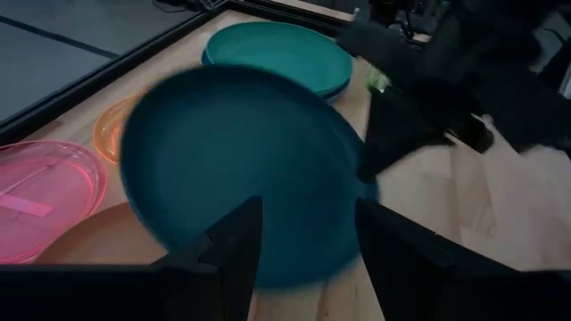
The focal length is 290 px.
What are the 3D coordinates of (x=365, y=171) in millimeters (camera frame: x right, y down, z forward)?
(68, 7, 252)

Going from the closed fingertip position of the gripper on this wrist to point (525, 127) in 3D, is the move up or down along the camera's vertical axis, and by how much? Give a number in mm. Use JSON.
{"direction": "up", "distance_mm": 41}

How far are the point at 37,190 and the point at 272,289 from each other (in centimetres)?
28.5

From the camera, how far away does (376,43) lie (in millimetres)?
172

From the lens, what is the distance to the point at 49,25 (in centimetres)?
226.8

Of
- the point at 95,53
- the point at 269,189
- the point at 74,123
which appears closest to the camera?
the point at 269,189

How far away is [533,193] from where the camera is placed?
404 millimetres

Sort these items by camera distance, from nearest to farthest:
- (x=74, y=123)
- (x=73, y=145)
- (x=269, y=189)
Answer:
(x=269, y=189) < (x=73, y=145) < (x=74, y=123)

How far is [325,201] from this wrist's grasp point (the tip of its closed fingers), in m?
0.132

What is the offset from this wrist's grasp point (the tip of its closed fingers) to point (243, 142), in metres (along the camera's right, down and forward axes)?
(-0.047, -0.037, 0.134)

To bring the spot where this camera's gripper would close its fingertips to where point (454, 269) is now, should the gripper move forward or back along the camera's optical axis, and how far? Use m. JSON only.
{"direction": "back", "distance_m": 0.053}

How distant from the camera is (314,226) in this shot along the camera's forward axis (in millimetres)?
222

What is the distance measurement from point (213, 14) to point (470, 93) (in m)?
0.623

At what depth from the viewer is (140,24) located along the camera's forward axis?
8.180 feet

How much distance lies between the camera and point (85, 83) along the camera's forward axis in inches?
16.30

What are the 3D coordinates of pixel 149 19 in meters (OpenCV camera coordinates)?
(-1.245, -1.304, 2.584)

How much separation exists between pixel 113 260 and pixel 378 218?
0.268m

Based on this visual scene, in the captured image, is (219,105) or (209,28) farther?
(209,28)

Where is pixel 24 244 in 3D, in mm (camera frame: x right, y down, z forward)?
(-240, 74, 262)

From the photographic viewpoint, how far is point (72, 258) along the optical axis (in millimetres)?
260

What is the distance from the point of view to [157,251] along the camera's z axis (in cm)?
27.5

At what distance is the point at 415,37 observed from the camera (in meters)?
0.699

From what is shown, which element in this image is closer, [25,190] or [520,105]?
[520,105]

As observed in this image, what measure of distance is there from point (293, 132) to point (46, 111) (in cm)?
33.3

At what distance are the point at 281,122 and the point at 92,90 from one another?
329 mm

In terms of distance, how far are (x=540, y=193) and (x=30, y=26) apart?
10.366 feet
